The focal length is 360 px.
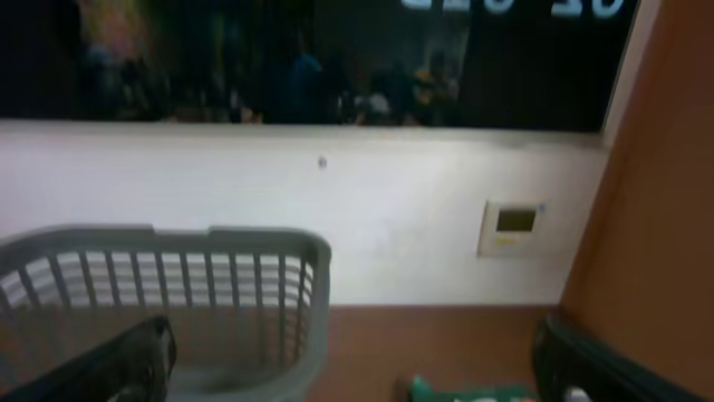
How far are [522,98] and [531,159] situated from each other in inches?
4.85

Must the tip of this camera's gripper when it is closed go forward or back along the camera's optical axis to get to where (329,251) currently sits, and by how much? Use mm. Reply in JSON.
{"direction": "forward", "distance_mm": 388}

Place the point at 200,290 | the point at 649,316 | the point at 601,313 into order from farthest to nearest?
1. the point at 601,313
2. the point at 649,316
3. the point at 200,290

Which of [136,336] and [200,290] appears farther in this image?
[200,290]

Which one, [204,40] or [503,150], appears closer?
[204,40]

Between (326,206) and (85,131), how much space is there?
0.467 m

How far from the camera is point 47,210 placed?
2.315 ft

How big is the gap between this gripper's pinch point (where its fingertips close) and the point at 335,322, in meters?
0.707

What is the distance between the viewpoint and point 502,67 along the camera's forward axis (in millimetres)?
703

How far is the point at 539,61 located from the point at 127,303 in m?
0.837

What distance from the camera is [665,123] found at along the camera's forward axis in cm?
62.0

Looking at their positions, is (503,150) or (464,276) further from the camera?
(464,276)

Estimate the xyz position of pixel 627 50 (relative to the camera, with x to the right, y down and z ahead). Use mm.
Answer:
(524, -285, 686)

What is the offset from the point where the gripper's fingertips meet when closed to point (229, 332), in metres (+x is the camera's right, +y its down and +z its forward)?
(-0.195, 0.173, 0.473)

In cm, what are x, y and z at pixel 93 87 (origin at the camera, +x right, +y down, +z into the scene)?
(-48.3, -20.9, 66.5)

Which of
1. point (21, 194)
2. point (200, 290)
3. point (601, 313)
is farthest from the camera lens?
point (601, 313)

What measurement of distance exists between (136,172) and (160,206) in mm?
76

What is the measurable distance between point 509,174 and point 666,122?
265mm

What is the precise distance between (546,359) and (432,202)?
667 mm

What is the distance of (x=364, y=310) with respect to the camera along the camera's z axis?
80.4cm

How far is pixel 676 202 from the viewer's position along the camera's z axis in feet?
1.961

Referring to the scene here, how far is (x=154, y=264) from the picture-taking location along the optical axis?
524 millimetres

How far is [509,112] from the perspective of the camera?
73.4cm

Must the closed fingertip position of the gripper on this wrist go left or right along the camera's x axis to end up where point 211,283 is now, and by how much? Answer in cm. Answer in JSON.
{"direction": "left", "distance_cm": 21.1}

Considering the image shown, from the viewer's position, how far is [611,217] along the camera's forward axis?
2.402 ft

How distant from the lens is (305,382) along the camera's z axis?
28.7 centimetres

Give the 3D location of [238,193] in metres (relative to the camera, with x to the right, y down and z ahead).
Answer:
(-0.228, -0.013, 0.715)
